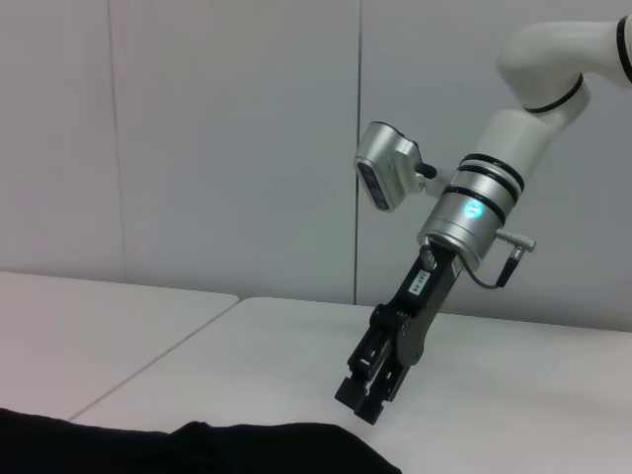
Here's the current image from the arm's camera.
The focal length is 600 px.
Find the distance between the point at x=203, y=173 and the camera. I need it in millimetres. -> 904 millimetres
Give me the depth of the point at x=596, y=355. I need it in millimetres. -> 687 millimetres
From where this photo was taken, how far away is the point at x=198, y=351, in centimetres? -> 68.9 centimetres
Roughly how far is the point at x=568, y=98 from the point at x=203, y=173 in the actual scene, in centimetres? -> 54.0 centimetres
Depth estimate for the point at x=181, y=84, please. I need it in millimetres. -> 884 millimetres
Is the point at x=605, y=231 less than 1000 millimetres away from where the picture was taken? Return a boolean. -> true
